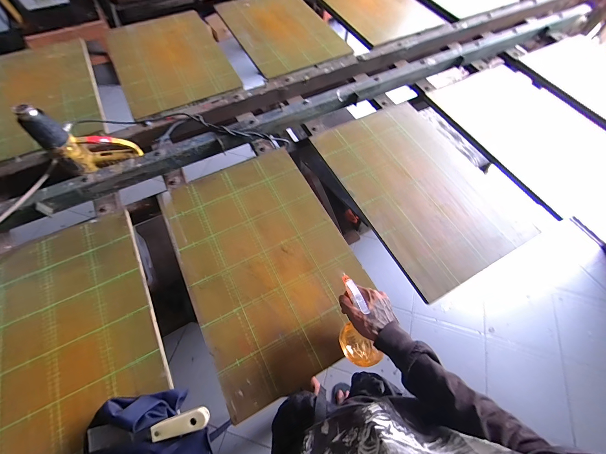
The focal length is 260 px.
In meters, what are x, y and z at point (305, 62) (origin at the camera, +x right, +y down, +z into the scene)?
(0.012, -0.694, 1.090)

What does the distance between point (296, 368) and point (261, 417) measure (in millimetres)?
903

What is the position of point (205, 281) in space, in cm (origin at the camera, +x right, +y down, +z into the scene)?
(-23.3, 12.9, 61.7)

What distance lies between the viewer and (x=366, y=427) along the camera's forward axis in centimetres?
35.5

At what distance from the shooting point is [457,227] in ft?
2.26

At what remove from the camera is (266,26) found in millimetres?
1084

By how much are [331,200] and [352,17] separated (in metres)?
0.88

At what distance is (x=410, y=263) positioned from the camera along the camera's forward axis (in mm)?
643

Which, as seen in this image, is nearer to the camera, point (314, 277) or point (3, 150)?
point (314, 277)

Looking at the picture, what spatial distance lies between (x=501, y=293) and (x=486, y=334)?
0.748ft

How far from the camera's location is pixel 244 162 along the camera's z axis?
793 millimetres

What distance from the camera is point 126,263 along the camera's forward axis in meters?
0.64

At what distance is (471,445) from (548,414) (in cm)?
146.2

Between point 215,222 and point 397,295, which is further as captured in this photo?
point 397,295

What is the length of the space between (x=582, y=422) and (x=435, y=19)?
1.88m

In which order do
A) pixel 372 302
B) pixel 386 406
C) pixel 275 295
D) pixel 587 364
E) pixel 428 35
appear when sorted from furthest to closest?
pixel 587 364
pixel 428 35
pixel 275 295
pixel 372 302
pixel 386 406

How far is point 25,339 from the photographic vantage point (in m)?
0.54

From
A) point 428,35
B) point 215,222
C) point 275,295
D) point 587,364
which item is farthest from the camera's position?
point 587,364

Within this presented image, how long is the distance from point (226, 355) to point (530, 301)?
5.042 ft

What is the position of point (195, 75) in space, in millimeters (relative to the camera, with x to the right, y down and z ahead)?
(-397, -561, 954)

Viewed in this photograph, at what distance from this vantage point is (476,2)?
104.1 cm

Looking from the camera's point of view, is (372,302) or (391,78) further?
(391,78)

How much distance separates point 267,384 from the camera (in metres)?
0.53
